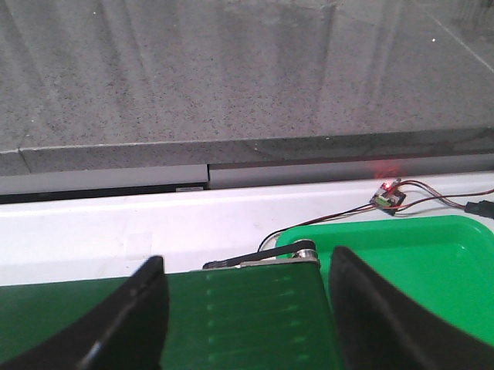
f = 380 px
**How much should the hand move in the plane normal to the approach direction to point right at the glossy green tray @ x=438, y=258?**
23 cm right, 18 cm down

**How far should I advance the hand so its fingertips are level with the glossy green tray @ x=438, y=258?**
29 cm

